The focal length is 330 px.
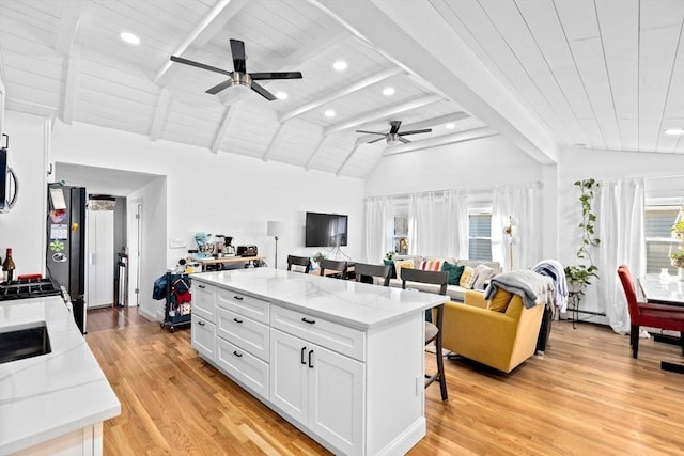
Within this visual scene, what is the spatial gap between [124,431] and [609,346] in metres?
5.07

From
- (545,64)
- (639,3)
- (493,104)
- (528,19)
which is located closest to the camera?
(639,3)

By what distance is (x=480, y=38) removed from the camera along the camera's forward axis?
85.4 inches

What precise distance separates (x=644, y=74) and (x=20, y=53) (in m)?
5.35

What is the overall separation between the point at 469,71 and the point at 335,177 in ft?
16.8

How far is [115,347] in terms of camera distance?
392 centimetres

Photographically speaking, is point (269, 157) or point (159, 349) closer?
point (159, 349)

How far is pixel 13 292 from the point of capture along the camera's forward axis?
211 centimetres

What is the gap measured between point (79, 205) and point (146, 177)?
1.64m

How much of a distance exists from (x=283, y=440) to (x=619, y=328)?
484cm

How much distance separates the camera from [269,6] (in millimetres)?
2859

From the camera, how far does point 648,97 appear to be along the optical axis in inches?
99.0

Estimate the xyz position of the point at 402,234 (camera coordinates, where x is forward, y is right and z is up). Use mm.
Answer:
(7418, 1345, -143)

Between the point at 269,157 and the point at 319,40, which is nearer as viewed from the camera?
the point at 319,40

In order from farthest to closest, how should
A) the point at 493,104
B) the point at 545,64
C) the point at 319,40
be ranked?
1. the point at 319,40
2. the point at 493,104
3. the point at 545,64

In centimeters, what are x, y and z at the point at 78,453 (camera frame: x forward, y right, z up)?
(81, -64, -55)

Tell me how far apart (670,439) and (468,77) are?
284 centimetres

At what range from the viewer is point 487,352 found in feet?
10.4

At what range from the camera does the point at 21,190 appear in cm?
310

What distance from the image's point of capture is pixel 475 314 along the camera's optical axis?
3.22m

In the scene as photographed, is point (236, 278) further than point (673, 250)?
No

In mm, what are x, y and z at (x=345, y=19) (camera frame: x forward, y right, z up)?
(1835, 21, 1148)

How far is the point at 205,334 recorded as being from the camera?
3.30 m
